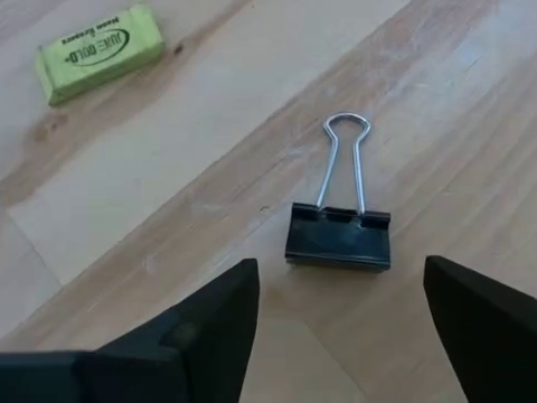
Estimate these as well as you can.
[request] The small yellow-green eraser stays still: does the gripper need to go right to line up with it?
[reply] Nope
[request] In image coordinates, is the black binder clip located right or left of the small yellow-green eraser?
[reply] Right
[request] Which vertical direction in image space increases the gripper's clearance from the small yellow-green eraser?
[reply] Down
[request] Considering only the image's vertical axis, to reach the black binder clip, which way does the small yellow-green eraser need to move?
[reply] Down
